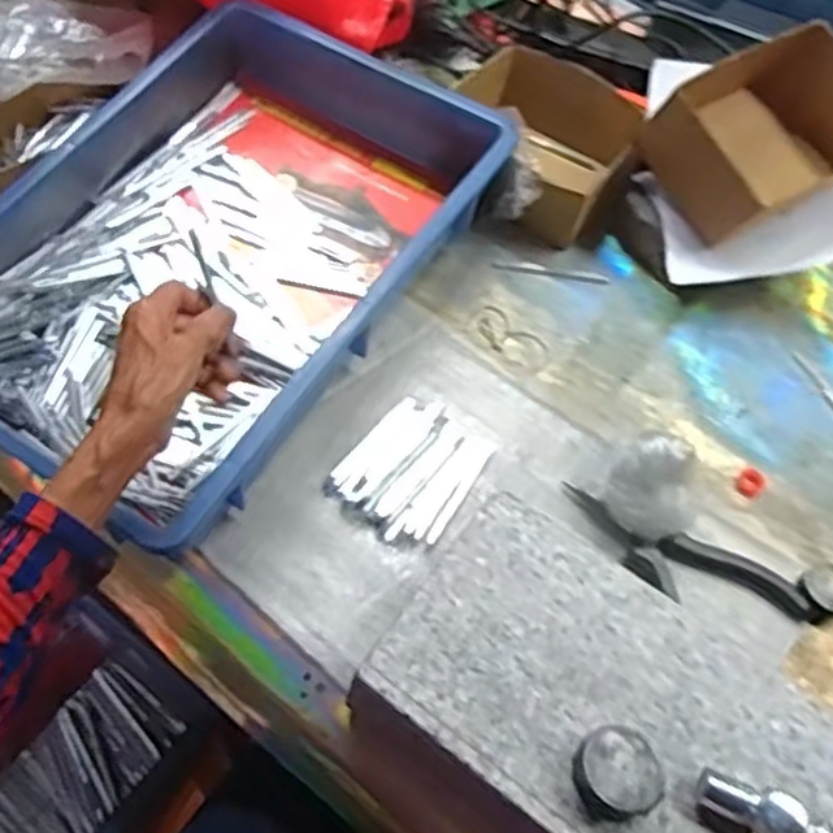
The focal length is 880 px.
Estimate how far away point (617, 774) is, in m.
0.407
